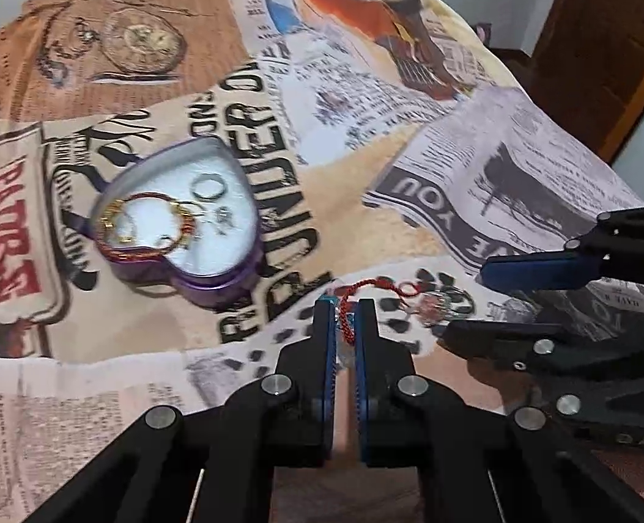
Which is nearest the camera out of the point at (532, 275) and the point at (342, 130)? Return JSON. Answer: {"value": "point at (532, 275)"}
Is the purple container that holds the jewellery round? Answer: No, it is heart-shaped.
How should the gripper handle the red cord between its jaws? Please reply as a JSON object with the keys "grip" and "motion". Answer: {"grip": "light but secure, so that the cord is neither crushed nor dropped", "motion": "lift slowly and avoid snagging the fabric beneath"}
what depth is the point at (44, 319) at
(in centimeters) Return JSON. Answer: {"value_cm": 17.3}
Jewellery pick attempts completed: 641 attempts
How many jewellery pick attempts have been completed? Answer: 641 attempts
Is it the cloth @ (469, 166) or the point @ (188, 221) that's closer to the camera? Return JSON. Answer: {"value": "point @ (188, 221)"}
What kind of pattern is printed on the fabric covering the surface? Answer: A newspaper-style print with text and pictures.
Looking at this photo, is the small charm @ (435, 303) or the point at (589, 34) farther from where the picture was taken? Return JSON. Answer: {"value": "point at (589, 34)"}
